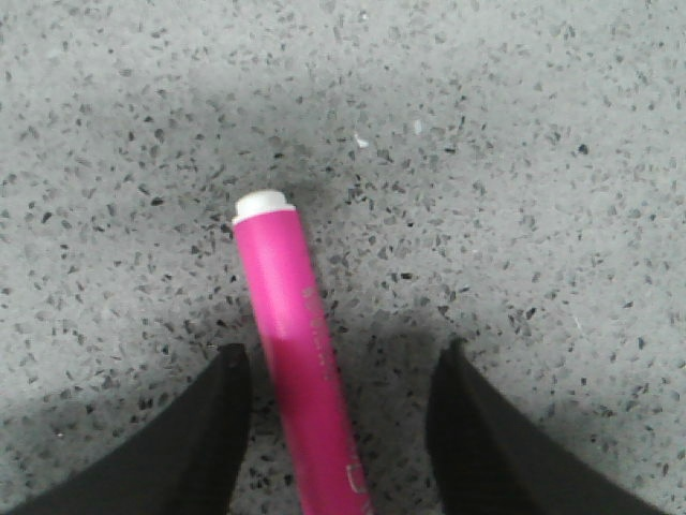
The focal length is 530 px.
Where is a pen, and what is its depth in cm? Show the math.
Location: (292, 355)
Endpoints: (268, 364), (332, 348)
Apparent size = sqrt((332 - 268)^2 + (364 - 348)^2) = 66 px
True size ≈ 1.5 cm
Distance = focal length * true size / apparent size = 530 * 1.5 / 66 = 12.0 cm
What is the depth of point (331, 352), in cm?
12.2
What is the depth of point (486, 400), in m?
0.091
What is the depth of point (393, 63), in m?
0.142
